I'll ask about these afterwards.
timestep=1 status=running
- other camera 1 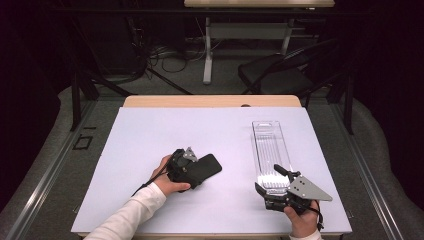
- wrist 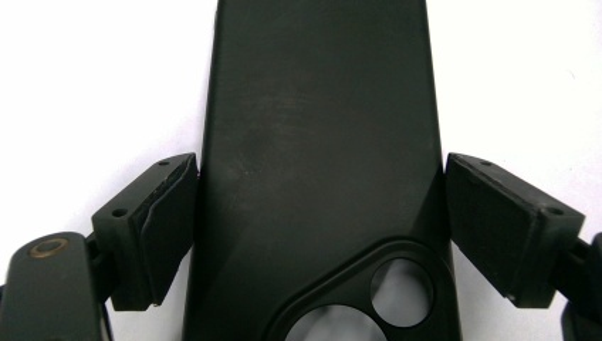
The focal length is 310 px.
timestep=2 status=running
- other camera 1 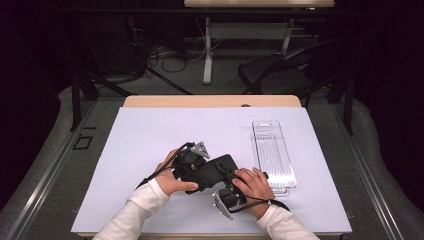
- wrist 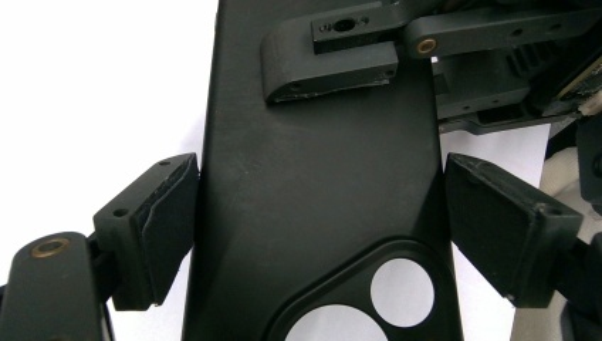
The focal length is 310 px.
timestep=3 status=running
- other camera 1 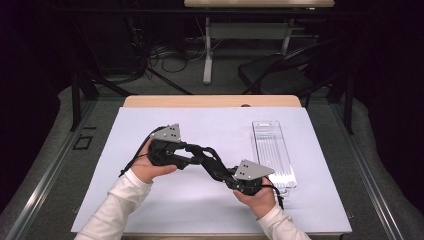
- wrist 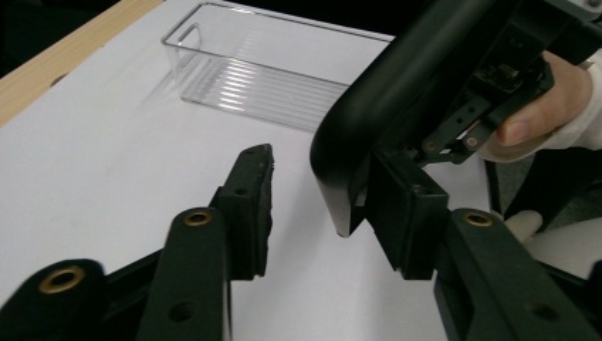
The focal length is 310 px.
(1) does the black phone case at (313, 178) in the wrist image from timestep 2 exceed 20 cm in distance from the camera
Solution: No
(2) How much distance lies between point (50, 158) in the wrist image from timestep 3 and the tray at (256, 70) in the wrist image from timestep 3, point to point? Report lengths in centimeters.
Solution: 21.9
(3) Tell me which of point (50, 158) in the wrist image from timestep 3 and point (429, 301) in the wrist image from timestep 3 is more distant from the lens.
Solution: point (50, 158) in the wrist image from timestep 3
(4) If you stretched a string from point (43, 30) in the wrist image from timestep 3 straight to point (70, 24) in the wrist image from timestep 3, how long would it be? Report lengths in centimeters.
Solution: 6.1
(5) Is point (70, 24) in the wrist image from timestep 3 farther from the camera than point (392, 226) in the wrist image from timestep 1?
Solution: Yes
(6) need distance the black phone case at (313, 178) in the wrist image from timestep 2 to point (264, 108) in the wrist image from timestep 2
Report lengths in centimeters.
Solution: 2.5
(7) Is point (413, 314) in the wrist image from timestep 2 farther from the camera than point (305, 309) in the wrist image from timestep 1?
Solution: Yes
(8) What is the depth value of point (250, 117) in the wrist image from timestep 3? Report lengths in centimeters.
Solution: 35.3
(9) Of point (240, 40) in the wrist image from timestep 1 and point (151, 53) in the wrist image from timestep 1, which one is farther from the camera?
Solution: point (151, 53) in the wrist image from timestep 1
